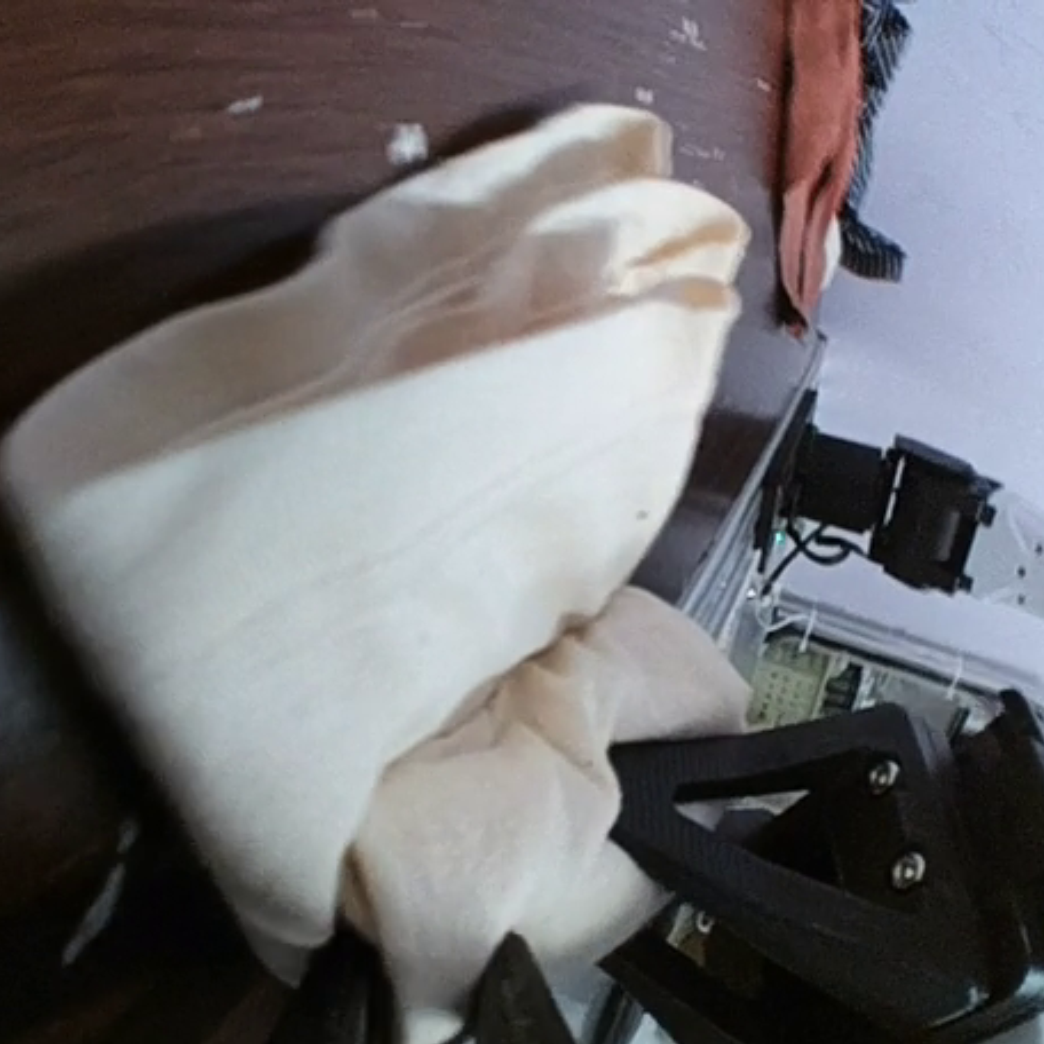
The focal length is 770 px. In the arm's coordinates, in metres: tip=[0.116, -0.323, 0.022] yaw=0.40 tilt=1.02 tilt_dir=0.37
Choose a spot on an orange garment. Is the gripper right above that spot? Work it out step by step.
Orange garment: pixel (820, 28)
Spot straight below the gripper: (310, 907)
Offset right in the image: about 0.302 m
Offset up in the image: about 0.184 m
Image right, in the arm's axes = (cos(yaw), sin(yaw)) = (cos(0.40), sin(0.40)) = (0.921, 0.389)
Image up, in the arm's axes = (-sin(yaw), cos(yaw)) = (-0.389, 0.921)
Move = offset right * image right + offset up * image up = 0.302 * (0.921, 0.389) + 0.184 * (-0.389, 0.921) = (0.207, 0.287) m
New position = tip + move = (0.116, -0.323) + (0.207, 0.287) = (0.323, -0.036) m
Distance to move = sqrt(0.207^2 + 0.287^2) = 0.354 m
Lined up (within 0.02 m)? 0.354 >= 0.02, so no
